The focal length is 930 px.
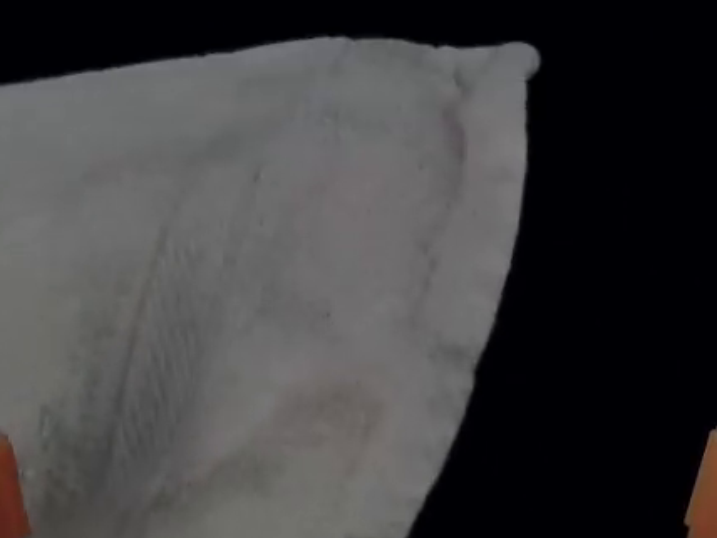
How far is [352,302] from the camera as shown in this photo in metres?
0.22

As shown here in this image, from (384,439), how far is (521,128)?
0.09 meters

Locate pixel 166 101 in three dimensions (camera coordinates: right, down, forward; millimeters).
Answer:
(-57, -51, 269)

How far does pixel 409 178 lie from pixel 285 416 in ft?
0.21

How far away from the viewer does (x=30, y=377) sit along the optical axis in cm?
23.7

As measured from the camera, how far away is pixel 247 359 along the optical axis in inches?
8.71

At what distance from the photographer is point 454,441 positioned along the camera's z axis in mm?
212

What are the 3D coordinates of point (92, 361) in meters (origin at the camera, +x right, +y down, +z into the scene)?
(-0.070, 0.024, 0.235)

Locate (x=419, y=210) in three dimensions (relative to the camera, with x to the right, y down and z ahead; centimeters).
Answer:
(1.5, -1.4, 22.6)

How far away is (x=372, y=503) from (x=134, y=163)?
0.385ft

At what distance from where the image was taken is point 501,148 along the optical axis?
0.760ft

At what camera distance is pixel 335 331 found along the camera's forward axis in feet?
0.72

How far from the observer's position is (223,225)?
0.23 meters

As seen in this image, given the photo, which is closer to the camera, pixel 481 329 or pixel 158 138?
pixel 481 329

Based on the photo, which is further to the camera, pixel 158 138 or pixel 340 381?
pixel 158 138

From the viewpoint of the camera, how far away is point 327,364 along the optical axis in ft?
0.71

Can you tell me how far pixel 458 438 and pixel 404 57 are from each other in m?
0.10

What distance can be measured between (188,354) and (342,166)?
0.198 feet

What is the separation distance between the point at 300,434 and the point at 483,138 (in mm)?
87

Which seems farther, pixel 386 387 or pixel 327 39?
pixel 327 39

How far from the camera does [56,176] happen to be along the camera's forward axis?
0.868 feet
